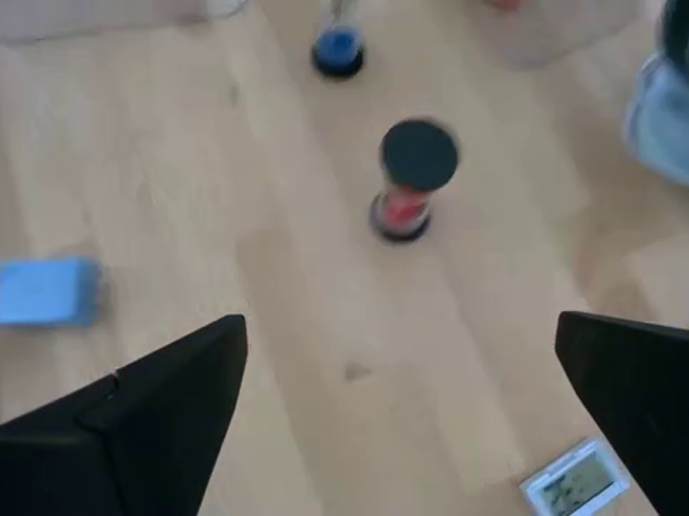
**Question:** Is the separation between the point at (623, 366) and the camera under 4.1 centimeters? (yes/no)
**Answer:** no

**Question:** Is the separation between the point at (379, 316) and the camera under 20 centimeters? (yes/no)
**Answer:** no

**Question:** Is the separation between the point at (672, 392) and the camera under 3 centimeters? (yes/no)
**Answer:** no

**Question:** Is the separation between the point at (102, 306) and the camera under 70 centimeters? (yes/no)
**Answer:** yes

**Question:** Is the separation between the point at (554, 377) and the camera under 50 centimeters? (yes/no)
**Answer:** yes

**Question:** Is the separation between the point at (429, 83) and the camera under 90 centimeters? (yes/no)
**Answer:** yes

